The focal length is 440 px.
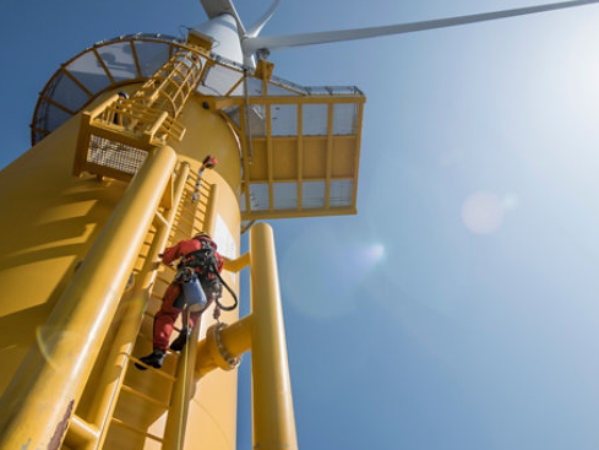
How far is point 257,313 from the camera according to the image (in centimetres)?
395

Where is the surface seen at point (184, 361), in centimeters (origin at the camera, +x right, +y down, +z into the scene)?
(-101, 119, 400)

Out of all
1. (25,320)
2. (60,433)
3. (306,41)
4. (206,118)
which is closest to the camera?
(60,433)

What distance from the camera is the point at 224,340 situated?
4.28 meters

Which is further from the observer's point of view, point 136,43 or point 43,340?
point 136,43

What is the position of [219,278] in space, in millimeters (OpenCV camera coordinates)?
(-813, 549, 4620)

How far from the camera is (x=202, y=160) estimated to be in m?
8.33

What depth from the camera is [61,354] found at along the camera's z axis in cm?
208

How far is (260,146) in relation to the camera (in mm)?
12319

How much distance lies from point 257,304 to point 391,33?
1450 cm

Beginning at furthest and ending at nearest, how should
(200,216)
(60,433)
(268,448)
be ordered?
(200,216) → (268,448) → (60,433)

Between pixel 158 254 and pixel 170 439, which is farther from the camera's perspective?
pixel 158 254

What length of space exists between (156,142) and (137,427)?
3.26 m

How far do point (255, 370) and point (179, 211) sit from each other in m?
3.58

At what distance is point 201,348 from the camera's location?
4517mm

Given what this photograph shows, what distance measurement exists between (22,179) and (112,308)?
15.0 feet

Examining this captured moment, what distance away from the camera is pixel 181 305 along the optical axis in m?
4.27

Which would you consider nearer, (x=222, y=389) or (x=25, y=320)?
(x=25, y=320)

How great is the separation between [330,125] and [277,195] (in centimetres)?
295

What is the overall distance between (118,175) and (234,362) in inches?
123

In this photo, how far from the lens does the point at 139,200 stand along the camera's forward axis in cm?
343

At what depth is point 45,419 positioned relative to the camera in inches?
73.9

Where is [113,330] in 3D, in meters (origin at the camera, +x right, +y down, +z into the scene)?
(-1.63, 0.92, 4.02)
